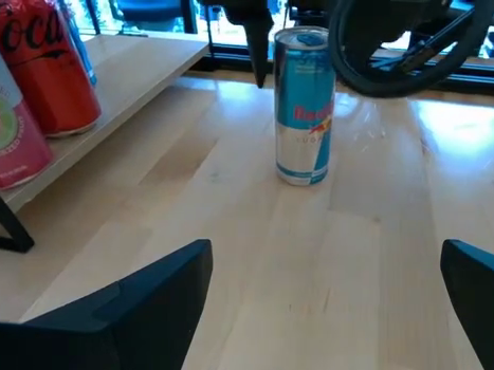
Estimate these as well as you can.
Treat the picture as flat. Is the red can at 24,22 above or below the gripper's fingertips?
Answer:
In the picture, the red can at 24,22 is above the gripper's fingertips.
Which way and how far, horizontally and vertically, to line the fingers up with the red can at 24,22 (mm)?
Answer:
The offset is 203 millimetres to the left and 88 millimetres up.
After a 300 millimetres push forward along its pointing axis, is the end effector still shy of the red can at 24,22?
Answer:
no
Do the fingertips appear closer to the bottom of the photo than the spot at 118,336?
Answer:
No.
